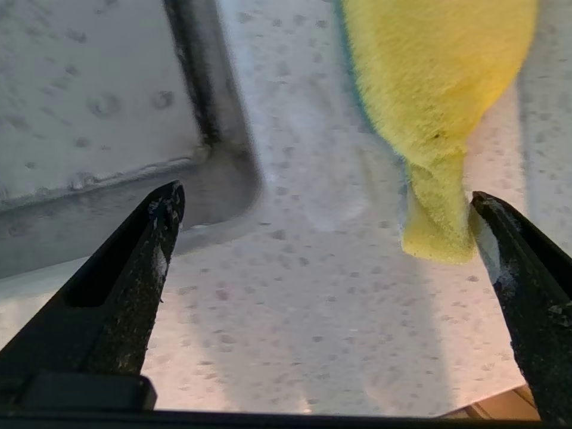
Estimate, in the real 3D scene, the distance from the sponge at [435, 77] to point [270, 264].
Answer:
approximately 7.8 cm
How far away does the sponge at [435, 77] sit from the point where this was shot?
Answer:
approximately 11.3 cm
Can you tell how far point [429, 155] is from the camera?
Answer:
approximately 11.7 cm
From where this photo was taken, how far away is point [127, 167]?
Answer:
approximately 30.0 cm
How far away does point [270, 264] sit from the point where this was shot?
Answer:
approximately 13.2 cm
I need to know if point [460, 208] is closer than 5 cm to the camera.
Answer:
no
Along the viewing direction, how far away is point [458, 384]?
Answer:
approximately 15.3 cm
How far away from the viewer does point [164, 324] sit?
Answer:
approximately 12.8 cm
